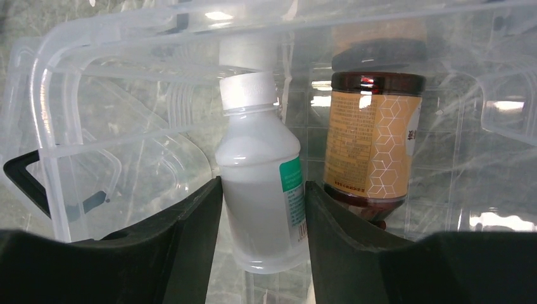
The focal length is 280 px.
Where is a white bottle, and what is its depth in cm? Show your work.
Position in the image: (258, 161)
Edge pixels: (251, 73), (268, 273)
Span in pixels = sqrt((268 - 251)**2 + (273 - 73)**2) = 201 px
Physical span ~ 9.9 cm
Distance = focal length * physical span / span in pixels = 280 * 9.9 / 201 = 13.8 cm
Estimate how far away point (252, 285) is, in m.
0.224
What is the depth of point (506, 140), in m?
0.145
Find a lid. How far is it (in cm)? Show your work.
Position in the image: (247, 88)
Edge pixels: (221, 93), (274, 87)
Span in pixels = sqrt((274 - 221)**2 + (93 - 87)**2) = 53 px
Physical span ~ 2.6 cm
Distance = focal length * physical span / span in pixels = 280 * 2.6 / 53 = 13.7 cm
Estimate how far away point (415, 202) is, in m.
0.167
